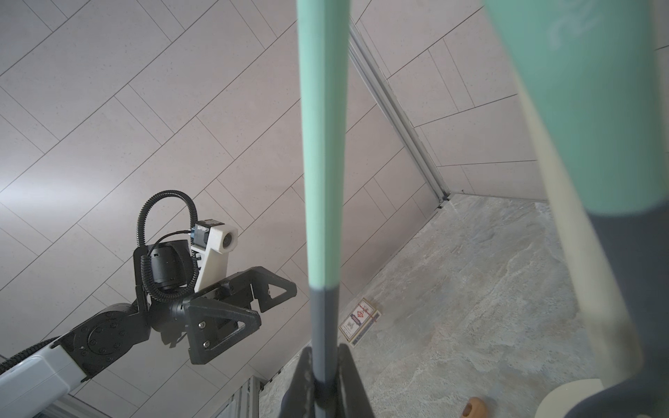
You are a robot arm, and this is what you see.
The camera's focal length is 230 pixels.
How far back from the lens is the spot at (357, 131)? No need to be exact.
about 63 cm
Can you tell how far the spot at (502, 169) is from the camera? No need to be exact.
about 47 cm
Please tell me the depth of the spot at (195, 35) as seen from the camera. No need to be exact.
about 53 cm
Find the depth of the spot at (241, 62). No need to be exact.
about 55 cm
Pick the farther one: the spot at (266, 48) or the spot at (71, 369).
the spot at (266, 48)
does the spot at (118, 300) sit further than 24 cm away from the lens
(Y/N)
Y
